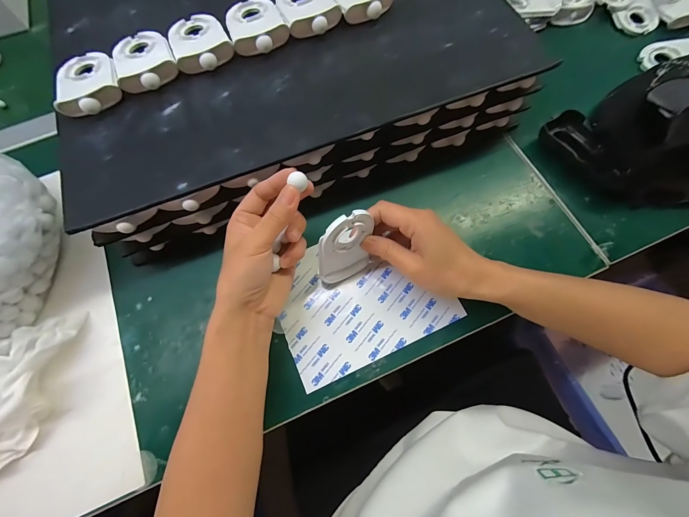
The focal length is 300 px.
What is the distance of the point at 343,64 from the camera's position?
0.305m

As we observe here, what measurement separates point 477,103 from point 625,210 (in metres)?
0.210

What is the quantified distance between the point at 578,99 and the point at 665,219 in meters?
0.189

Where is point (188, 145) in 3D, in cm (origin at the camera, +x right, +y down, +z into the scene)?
(-14.8, -10.8, 28.4)

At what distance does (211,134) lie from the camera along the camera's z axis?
0.285 m

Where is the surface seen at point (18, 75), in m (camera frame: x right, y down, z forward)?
(-0.518, -0.291, 0.476)

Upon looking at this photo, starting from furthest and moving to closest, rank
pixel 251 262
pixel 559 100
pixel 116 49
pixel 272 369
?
pixel 559 100, pixel 116 49, pixel 272 369, pixel 251 262

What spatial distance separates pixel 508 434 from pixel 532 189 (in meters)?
0.278

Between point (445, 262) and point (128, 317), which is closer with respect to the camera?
point (445, 262)

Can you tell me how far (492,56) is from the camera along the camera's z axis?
30.3 centimetres

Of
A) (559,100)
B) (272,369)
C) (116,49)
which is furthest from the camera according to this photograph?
(559,100)

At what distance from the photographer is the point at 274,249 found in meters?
0.270

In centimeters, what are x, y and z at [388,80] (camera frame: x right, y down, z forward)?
(4.4, -17.8, 29.9)

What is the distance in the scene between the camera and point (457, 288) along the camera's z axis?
0.846 feet

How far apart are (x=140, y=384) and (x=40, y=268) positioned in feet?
0.521

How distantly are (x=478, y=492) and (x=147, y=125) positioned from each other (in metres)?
0.437

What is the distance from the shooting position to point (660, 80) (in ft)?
0.965

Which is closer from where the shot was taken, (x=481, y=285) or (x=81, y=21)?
(x=481, y=285)

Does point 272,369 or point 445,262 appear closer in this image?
point 445,262

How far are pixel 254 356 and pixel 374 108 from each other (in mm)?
252

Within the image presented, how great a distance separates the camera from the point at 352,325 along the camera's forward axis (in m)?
0.301

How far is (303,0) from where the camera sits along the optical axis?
33.3 centimetres

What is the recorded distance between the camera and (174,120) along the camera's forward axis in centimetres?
29.4
